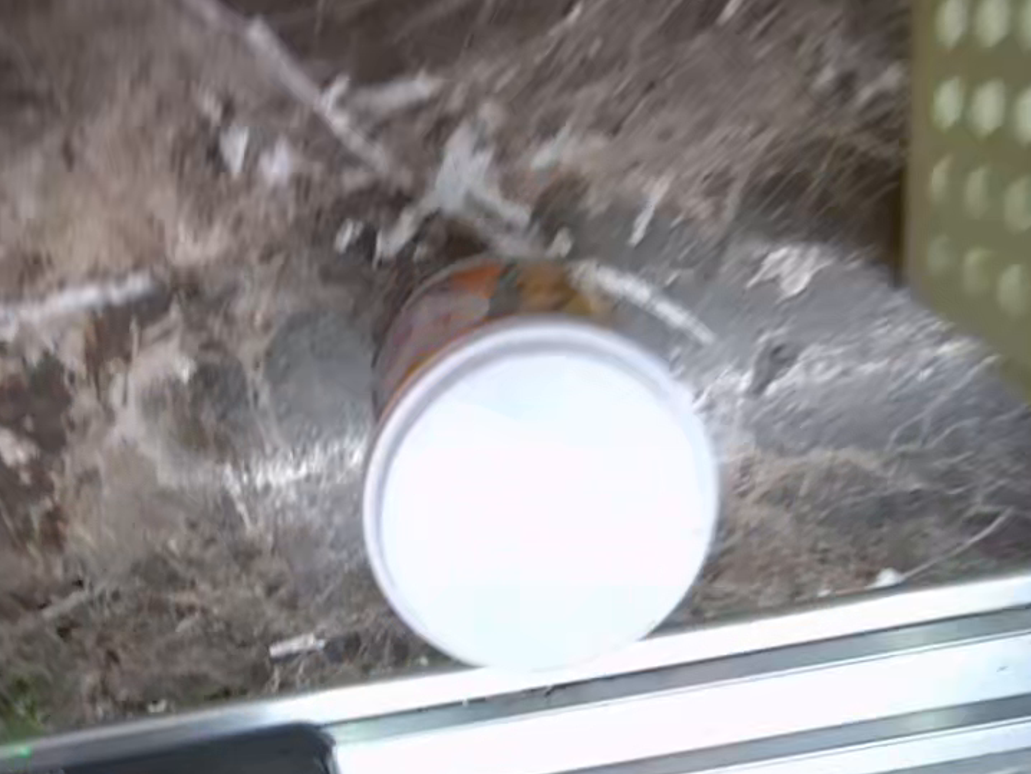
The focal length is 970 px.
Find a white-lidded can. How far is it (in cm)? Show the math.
Location: (544, 483)
Edge pixels: (369, 459), (717, 470)
Size in the image = √((717 - 369)² + (470 - 459)²) = 348 px
Physical size ≈ 6.4 cm
Distance = focal length × physical size / size in the image = 970 × 6.4 / 348 = 17.8 cm
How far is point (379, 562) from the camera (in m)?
0.183
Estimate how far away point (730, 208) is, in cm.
23.2
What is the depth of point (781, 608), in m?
0.276
